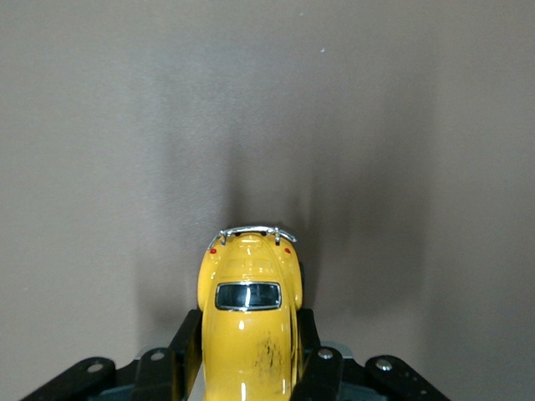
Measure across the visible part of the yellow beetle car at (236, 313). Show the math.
Physical size ~ 3.7 cm
Endpoints: (203, 313), (296, 313)
Size in the image = 296 - 203 = 93 px
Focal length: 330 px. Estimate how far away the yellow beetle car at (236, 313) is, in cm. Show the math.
Distance from the camera = focal length * physical size / size in the image = 330 * 3.7 / 93 = 13.1 cm
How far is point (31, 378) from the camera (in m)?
0.160
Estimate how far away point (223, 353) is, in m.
0.122
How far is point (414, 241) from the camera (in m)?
0.161
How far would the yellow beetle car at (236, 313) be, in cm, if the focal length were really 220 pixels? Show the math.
Distance from the camera = focal length * physical size / size in the image = 220 * 3.7 / 93 = 8.8 cm
